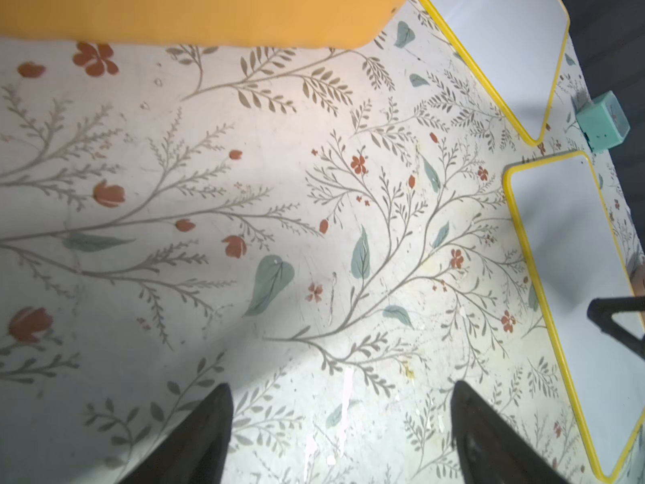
What's the spacing between the jaw tips and the floral table cover at column 225, row 214 (centimeters)?
=> 9.7 cm.
In order to align with the whiteboard at column 551, row 188, should the arm translate left or right?
=> Right.
What's the z-distance of the whiteboard at column 551, row 188 from the camera (centimeters)?
=> 30.8 cm.
